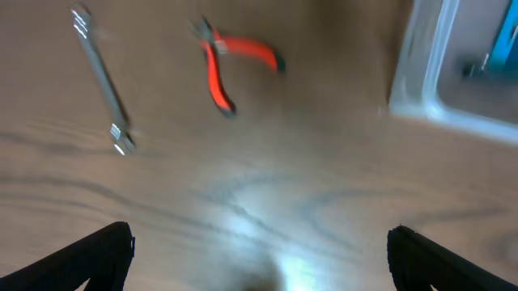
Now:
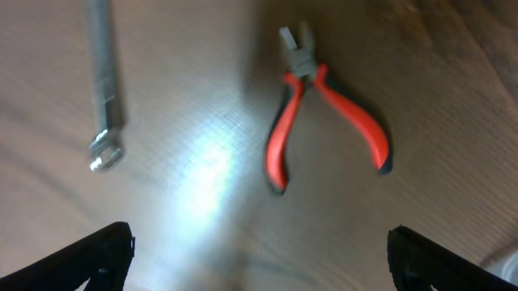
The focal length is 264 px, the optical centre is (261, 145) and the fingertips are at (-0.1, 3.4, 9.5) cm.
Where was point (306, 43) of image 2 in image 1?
[201, 23]
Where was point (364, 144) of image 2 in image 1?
[261, 62]
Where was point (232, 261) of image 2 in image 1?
[231, 189]
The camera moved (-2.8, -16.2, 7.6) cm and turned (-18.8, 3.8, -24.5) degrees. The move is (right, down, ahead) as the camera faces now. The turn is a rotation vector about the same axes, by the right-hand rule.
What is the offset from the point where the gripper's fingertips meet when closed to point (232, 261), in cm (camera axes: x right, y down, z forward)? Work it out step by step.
Same point in image 1: (231, 189)
Lens distortion: small
Corrected for the turn = (231, 189) rotated by (18.8, -3.8, 24.5) degrees = (216, 84)
Disparity in y = 84 - 261 = -177 px
Pixels from centre = 84 - 145 = -61 px
Depth = (focal length · move down - pixels from centre · move ahead) / disparity = (264 · (-16.2) - (-61) · 7.6) / (-177) = (-4276.8 - (-463.6)) / (-177) = -3813.2 / (-177) = 21.5 cm
Right of the camera = (x - centre x) · depth / focal length = (232 - 261) · 21.5 / 264 = -2.4 cm
Down from the camera = (y - centre y) · depth / focal length = (261 - 145) · 21.5 / 264 = 9.4 cm
From the fingertips = (right, down, depth) - fingertips = (-2.4, 9.4, 21.5) - (-0.1, 3.4, 9.5) = (-2.3, 6.0, 12.0) cm
Between the fingers? no
